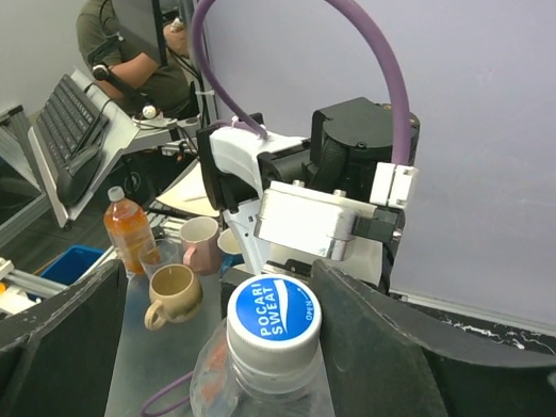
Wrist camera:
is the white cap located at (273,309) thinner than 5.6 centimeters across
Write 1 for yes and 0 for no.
1
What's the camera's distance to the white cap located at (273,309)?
12.8 centimeters
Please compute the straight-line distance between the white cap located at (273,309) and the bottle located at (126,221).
77.9 centimeters
